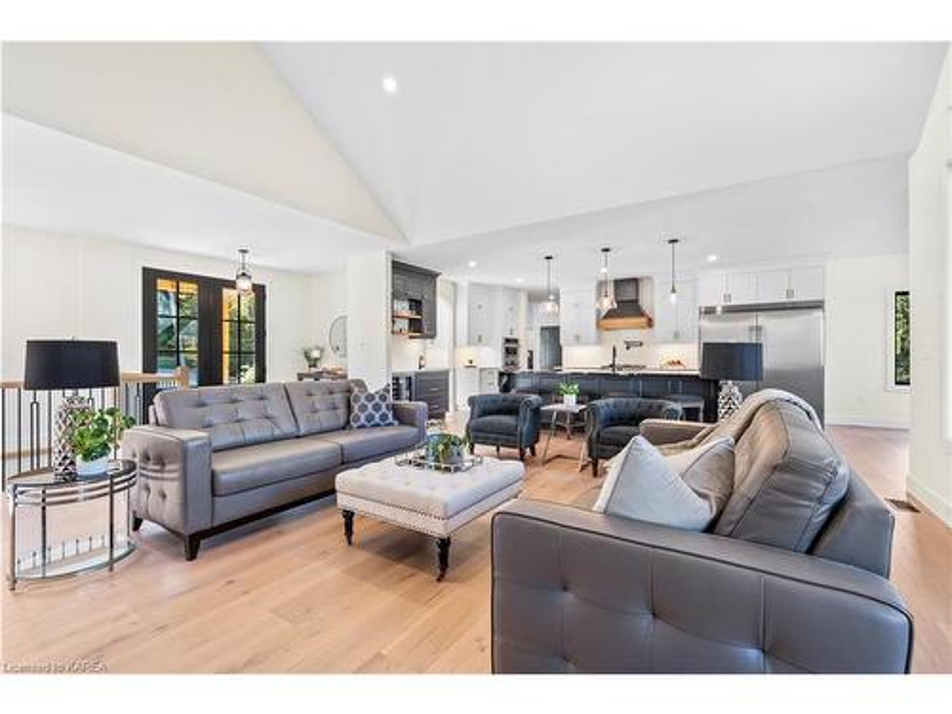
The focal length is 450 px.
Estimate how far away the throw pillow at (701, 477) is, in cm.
143.5
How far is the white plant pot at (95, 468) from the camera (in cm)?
230.1
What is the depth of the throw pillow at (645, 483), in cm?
127.5
